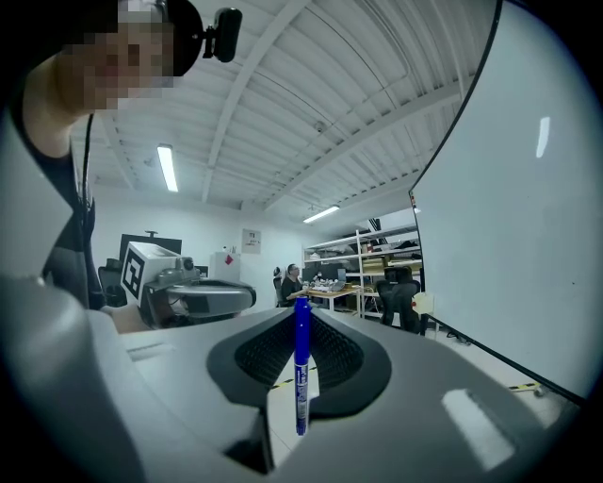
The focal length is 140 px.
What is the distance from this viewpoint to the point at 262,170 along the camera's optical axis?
226.7 cm

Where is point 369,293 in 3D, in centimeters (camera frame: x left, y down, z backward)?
(-128.3, 107.0, -257.5)

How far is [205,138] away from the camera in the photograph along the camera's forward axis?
4.715 feet

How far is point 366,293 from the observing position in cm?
261.4

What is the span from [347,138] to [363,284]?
2.583m

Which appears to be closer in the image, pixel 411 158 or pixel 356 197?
pixel 411 158

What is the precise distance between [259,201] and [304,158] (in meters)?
1.763

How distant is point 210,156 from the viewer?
1552 millimetres

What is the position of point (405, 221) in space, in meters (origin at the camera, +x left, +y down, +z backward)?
(-3.276, -0.594, -4.061)

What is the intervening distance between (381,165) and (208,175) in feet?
9.396

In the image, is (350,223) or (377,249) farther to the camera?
(350,223)

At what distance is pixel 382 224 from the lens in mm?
5013

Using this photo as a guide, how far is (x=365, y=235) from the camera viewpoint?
2792 mm

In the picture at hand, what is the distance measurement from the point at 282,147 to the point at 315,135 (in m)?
0.497

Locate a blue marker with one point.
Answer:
[301, 363]

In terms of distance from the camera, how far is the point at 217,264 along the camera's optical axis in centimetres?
228.6

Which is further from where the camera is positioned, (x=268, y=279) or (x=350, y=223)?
(x=350, y=223)

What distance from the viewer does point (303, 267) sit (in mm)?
4053
